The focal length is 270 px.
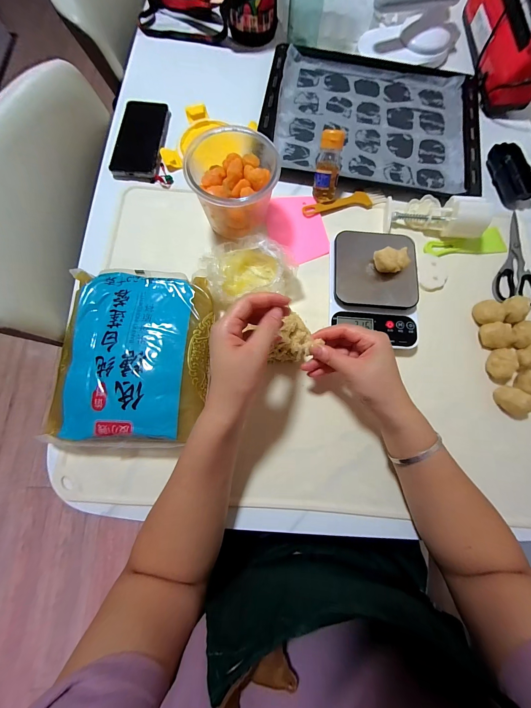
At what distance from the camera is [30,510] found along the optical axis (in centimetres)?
98.4

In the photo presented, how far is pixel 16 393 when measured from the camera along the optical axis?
3.642 ft

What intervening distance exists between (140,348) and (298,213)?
0.332m

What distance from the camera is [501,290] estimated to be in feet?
1.429

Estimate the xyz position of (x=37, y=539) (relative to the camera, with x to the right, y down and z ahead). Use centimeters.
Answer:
(-80.2, 65.3, 95.7)

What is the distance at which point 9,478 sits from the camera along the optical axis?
104.0 cm

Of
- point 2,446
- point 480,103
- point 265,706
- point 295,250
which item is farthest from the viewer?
point 2,446

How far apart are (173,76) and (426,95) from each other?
1.656ft

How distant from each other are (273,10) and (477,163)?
1.594 feet

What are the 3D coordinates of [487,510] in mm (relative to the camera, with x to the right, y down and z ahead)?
(245, 173, 300)

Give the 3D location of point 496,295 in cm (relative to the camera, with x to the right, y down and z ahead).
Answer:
(36.7, -9.3, 43.3)

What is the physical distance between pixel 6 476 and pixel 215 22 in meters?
1.532

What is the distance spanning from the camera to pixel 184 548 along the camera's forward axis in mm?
286

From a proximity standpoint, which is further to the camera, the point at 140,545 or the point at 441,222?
the point at 441,222

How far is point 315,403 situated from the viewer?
38.9 centimetres

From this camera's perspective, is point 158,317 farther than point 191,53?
No

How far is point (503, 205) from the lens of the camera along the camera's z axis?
0.477m

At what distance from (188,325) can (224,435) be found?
160mm

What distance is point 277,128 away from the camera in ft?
1.636

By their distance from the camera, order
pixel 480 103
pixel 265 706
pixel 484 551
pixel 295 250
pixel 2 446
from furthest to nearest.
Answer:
1. pixel 2 446
2. pixel 480 103
3. pixel 295 250
4. pixel 484 551
5. pixel 265 706

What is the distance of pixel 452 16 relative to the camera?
23.26 inches

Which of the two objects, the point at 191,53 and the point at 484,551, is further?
the point at 191,53

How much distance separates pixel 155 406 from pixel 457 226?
0.513 m
